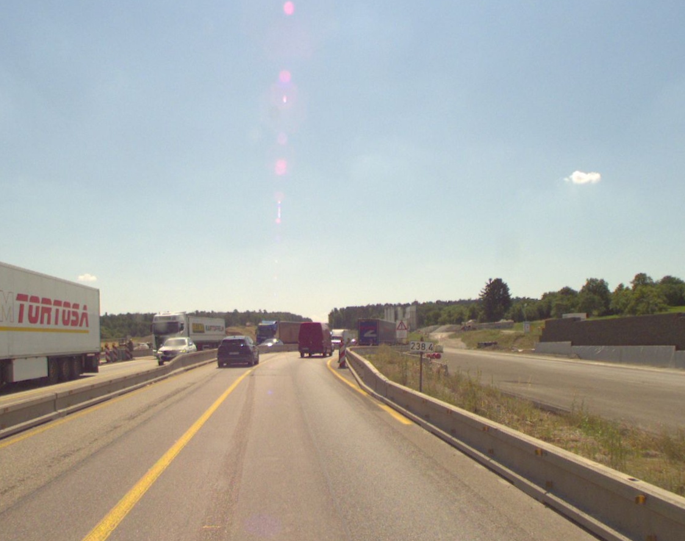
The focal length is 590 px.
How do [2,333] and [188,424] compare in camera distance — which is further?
[2,333]

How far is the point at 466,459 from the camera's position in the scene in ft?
23.9

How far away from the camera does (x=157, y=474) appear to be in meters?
6.13

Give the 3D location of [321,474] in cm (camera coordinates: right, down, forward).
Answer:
(-26, 220, 630)

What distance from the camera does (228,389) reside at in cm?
1656

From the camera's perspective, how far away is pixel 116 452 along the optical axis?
7378mm

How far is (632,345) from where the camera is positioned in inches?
2558

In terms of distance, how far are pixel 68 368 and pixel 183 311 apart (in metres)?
28.2

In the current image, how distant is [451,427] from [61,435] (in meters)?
6.06

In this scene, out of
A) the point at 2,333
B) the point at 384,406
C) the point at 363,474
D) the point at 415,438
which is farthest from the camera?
the point at 2,333

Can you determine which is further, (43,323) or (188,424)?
(43,323)

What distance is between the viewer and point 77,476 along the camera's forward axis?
6.02 meters

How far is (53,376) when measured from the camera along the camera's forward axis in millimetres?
20868

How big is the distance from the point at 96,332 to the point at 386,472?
886 inches

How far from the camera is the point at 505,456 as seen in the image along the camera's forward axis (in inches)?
261

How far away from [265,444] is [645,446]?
908 cm

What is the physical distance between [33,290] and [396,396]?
13.5 metres

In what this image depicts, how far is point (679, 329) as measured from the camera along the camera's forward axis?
190ft

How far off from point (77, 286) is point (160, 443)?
17941mm

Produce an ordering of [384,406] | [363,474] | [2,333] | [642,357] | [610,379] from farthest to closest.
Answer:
[642,357] → [610,379] → [2,333] → [384,406] → [363,474]

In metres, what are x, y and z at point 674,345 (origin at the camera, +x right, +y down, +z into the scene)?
(29.84, 7.05, 58.12)

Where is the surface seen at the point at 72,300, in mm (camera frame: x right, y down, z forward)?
(-11078, 1173, 22853)
